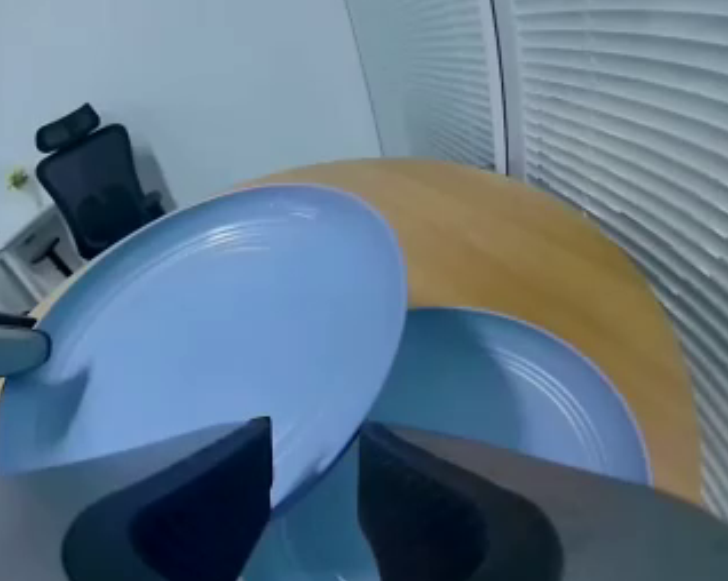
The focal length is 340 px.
Point to a small plate.
(x=536, y=383)
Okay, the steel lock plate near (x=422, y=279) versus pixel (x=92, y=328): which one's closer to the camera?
no steel lock plate in view
Now find how far pixel (x=305, y=174) is from pixel (x=67, y=170). (Unit: m) No need to be exact.
1.63
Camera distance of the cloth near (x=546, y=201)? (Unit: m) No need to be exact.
no cloth in view
Does this frame include the large plate?
yes
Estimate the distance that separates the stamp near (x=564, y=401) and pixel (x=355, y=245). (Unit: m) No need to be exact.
no stamp in view
